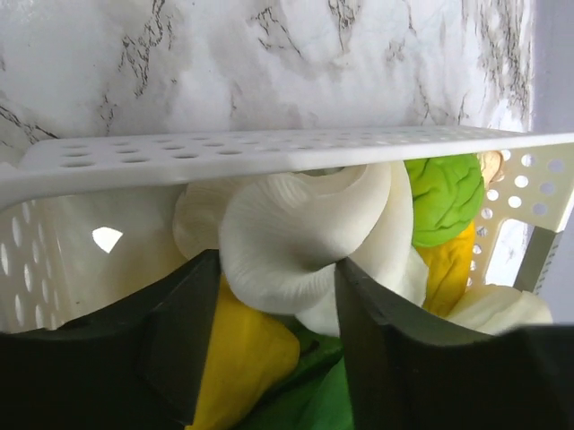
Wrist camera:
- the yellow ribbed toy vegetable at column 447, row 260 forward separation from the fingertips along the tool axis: 0.052 metres
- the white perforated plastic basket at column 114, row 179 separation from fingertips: 0.084 metres
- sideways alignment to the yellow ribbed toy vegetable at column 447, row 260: right 0.116 metres
